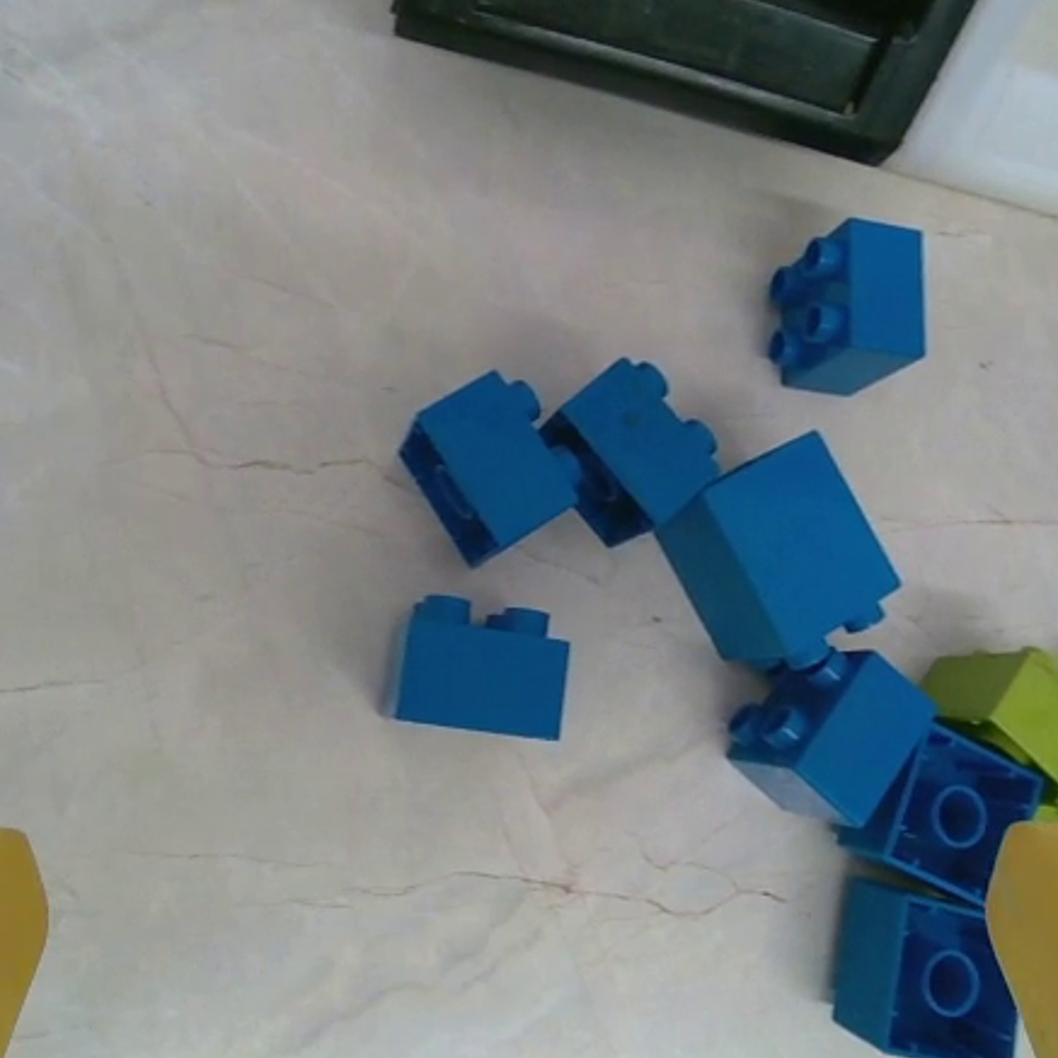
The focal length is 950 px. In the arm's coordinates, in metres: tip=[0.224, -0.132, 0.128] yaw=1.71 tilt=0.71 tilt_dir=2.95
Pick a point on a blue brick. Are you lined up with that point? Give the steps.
Blue brick: pixel (490, 679)
Spot straight below the gripper: (367, 799)
Offset right in the picture: about 0.017 m
Offset up in the picture: about 0.024 m
Picture right, in the arm's axes = (cos(yaw), sin(yaw)) = (cos(1.71), sin(1.71)) = (-0.139, 0.990)
Picture up, in the arm's axes = (-sin(yaw), cos(yaw)) = (-0.990, -0.139)
Move = offset right * picture right + offset up * picture up = 0.017 * (-0.139, 0.990) + 0.024 * (-0.990, -0.139) = (-0.026, 0.013) m
Goal = tip + move = (0.224, -0.132) + (-0.026, 0.013) = (0.198, -0.119) m
Length of the move = sqrt((-0.026)^2 + 0.013^2) = 0.029 m
Lined up (within 0.02 m)? 0.029 >= 0.02, so no
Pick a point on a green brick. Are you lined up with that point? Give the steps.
Green brick: pixel (1013, 698)
Spot straight below the gripper: (367, 799)
Offset right in the picture: about 0.133 m
Offset up in the picture: about 0.020 m
Picture right, in the arm's axes = (cos(yaw), sin(yaw)) = (cos(1.71), sin(1.71)) = (-0.139, 0.990)
Picture up, in the arm's axes = (-sin(yaw), cos(yaw)) = (-0.990, -0.139)
Move = offset right * picture right + offset up * picture up = 0.133 * (-0.139, 0.990) + 0.020 * (-0.990, -0.139) = (-0.038, 0.129) m
Goal = tip + move = (0.224, -0.132) + (-0.038, 0.129) = (0.186, -0.003) m
Length of the move = sqrt((-0.038)^2 + 0.129^2) = 0.134 m
Lined up (within 0.02 m)? 0.134 >= 0.02, so no
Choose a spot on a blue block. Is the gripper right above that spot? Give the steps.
Blue block: pixel (851, 299)
Spot straight below the gripper: (367, 799)
Offset right in the picture: about 0.100 m
Offset up in the picture: about 0.107 m
Picture right, in the arm's axes = (cos(yaw), sin(yaw)) = (cos(1.71), sin(1.71)) = (-0.139, 0.990)
Picture up, in the arm's axes = (-sin(yaw), cos(yaw)) = (-0.990, -0.139)
Move = offset right * picture right + offset up * picture up = 0.100 * (-0.139, 0.990) + 0.107 * (-0.990, -0.139) = (-0.120, 0.084) m
Goal = tip + move = (0.224, -0.132) + (-0.120, 0.084) = (0.104, -0.048) m
Length of the move = sqrt((-0.120)^2 + 0.084^2) = 0.146 m
Lined up (within 0.02 m)? 0.146 >= 0.02, so no
